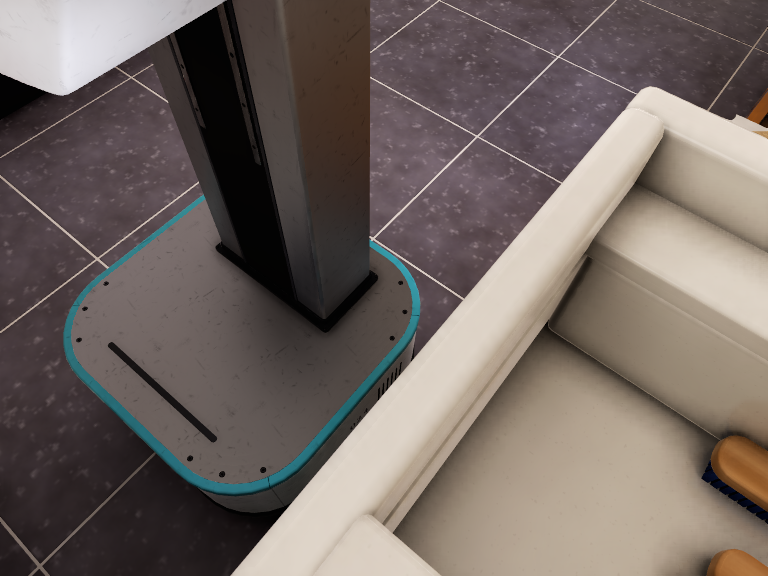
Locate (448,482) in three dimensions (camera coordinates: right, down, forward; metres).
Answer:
(0.062, 0.188, 0.534)

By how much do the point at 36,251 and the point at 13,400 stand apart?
1.209ft

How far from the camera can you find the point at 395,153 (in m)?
1.482

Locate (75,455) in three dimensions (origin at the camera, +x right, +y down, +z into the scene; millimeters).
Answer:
(-587, 319, 1050)

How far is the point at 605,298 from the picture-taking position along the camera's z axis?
0.522 metres

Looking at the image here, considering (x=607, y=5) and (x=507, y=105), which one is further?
(x=607, y=5)

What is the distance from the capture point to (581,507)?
1.725ft

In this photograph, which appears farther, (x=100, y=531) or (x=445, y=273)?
(x=445, y=273)

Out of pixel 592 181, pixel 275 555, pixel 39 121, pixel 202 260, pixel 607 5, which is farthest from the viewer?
pixel 607 5

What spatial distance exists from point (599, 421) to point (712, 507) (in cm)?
12.4

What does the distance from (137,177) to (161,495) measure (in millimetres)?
806

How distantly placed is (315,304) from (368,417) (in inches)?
22.17

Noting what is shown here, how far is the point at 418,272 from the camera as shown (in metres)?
1.286

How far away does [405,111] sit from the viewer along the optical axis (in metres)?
1.568

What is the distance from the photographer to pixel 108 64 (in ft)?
1.167

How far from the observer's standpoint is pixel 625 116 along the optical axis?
45.9 centimetres

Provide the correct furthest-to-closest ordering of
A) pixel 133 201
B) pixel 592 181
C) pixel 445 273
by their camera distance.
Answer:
pixel 133 201
pixel 445 273
pixel 592 181

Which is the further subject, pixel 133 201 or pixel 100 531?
pixel 133 201

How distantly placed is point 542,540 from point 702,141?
37.5cm

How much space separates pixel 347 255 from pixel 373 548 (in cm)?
57.5

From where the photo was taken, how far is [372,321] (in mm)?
923

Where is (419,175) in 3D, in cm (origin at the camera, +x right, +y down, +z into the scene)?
(9.3, -29.4, 144.3)

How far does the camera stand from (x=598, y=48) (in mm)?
1740
